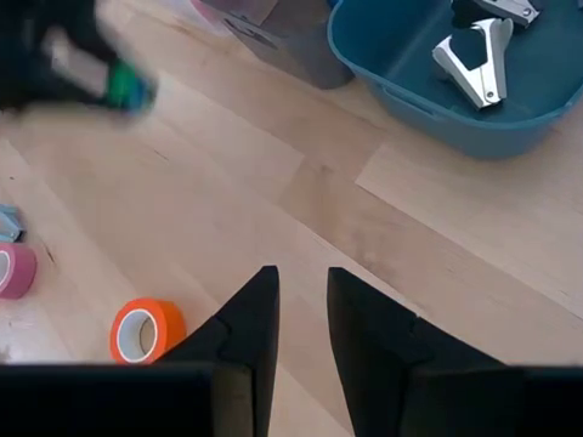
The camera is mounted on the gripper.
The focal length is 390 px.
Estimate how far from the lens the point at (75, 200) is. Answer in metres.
0.428
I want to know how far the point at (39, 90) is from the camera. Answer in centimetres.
21.0
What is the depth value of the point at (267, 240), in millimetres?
319
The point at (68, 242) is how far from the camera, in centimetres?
41.5
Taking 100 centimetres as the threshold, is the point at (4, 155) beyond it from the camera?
no
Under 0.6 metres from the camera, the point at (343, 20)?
yes
